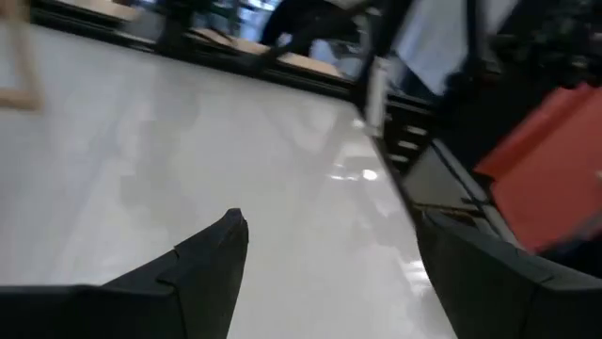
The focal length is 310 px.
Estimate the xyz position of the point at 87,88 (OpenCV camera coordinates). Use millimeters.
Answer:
(-285, -110, 396)

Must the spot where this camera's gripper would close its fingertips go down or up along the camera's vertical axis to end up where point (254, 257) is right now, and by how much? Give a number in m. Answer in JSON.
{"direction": "down", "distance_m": 0.064}

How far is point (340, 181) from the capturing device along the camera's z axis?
431 millimetres

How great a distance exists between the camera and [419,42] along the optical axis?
9.122ft

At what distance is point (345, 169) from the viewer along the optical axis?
0.455 metres

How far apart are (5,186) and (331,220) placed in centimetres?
31.7

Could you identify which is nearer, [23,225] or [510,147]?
[23,225]

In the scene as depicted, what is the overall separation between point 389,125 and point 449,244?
62.2cm

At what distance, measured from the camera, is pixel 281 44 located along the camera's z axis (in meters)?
0.551

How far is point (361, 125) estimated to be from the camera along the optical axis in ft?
1.879

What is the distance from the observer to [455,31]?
2.442 metres

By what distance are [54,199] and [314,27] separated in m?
0.450

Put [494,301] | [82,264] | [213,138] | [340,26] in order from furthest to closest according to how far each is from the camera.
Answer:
[340,26] > [213,138] > [82,264] > [494,301]

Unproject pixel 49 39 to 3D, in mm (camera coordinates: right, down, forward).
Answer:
(-380, -199, 449)

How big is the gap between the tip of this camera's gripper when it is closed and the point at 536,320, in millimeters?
63

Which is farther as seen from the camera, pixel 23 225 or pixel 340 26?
pixel 340 26

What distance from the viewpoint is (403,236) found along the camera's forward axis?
389 mm

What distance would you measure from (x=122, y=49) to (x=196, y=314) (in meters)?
0.560

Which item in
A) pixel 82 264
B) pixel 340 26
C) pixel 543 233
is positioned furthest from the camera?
pixel 543 233

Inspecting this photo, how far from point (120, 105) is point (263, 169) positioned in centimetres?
20.4

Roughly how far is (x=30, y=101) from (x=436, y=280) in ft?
1.460

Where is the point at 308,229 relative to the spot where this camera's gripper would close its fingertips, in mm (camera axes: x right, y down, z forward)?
(-4, 45, 237)

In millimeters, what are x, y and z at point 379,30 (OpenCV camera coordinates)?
(135, -254, 542)

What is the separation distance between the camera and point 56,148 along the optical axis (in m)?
0.313

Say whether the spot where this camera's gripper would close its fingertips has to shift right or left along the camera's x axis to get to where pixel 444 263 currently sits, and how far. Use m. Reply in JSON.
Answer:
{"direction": "right", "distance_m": 0.030}

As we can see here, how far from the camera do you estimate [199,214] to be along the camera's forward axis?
313 millimetres

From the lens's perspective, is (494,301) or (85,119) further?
(85,119)
